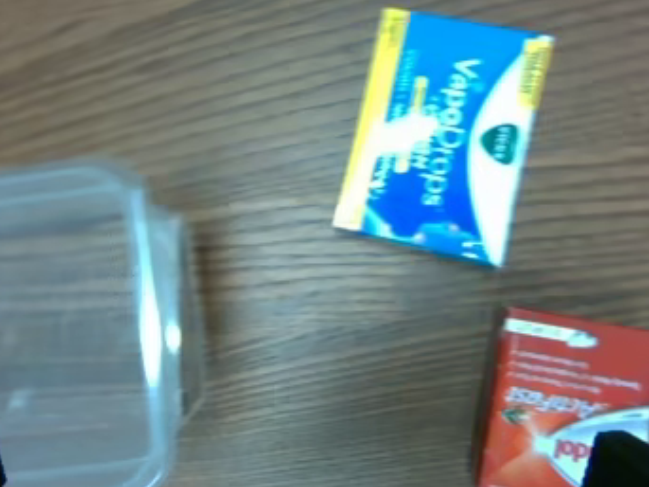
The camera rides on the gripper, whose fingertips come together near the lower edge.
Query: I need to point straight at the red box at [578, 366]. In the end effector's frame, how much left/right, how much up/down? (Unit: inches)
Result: You'd move 5.2in right and 3.8in down.
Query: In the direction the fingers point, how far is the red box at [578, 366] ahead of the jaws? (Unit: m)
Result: About 0.157m along the axis.
